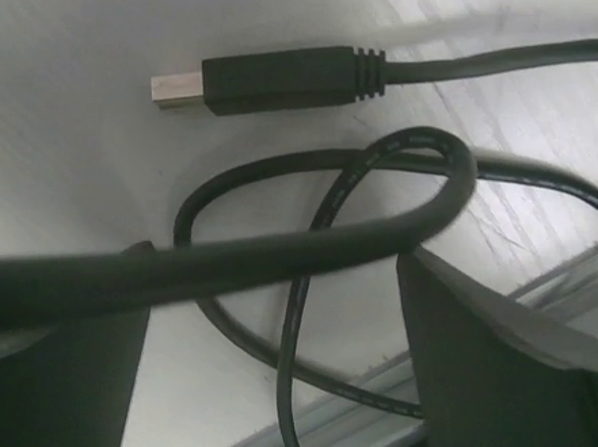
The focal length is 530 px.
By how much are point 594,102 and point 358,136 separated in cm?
6.2

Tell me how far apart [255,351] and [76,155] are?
86 millimetres

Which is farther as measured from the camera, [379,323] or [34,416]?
[379,323]

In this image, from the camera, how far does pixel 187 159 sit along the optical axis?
136mm

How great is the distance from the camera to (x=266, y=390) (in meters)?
0.19

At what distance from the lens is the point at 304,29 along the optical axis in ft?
0.39

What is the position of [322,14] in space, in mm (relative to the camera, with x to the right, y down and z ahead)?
(5, -48, 119)

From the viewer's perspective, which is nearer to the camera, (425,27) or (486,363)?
(486,363)

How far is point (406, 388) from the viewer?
0.20 metres

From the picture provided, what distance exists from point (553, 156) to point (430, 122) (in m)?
0.04

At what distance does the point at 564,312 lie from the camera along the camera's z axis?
18.2 centimetres

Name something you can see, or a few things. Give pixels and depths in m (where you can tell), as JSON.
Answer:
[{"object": "black USB plug", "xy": [277, 79], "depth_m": 0.118}, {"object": "cable strand", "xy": [250, 251]}]

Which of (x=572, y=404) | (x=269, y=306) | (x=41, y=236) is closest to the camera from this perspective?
(x=572, y=404)

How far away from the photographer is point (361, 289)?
0.551 feet

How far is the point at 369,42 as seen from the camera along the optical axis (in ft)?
0.41

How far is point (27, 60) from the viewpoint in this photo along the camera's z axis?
4.63 inches

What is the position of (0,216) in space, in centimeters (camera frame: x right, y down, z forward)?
(-8.1, -0.2, 14.0)
